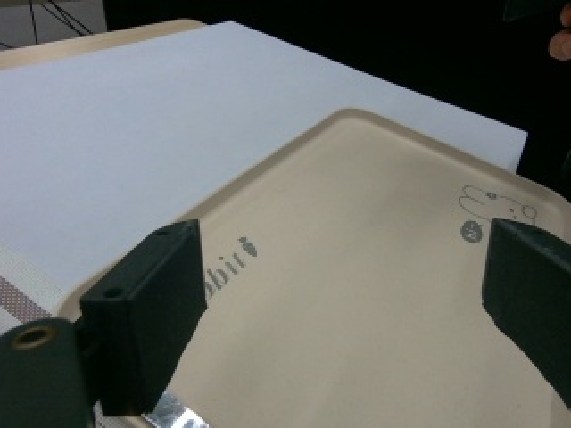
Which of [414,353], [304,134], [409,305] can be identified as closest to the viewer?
[414,353]

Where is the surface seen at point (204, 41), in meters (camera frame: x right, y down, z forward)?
(-0.119, -0.255, 0.582)

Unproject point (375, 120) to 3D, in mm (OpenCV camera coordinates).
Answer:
(106, -110, 448)

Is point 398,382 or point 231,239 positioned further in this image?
point 231,239

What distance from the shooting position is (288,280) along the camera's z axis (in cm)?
26.0

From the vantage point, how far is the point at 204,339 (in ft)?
0.724

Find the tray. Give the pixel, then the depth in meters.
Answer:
(364, 286), 0.265 meters

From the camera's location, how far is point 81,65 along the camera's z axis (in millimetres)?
474

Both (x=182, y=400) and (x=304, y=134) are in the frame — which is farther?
(x=304, y=134)

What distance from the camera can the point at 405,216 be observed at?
32.9 centimetres

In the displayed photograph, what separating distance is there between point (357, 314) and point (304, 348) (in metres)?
0.044

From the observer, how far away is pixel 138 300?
6.9cm

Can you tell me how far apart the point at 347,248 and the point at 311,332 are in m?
0.079

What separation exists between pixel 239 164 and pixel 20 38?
1.784 metres

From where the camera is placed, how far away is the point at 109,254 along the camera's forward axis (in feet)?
0.870

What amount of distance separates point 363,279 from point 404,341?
0.051 m

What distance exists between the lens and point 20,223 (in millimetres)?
275

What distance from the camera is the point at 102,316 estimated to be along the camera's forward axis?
6.7 centimetres
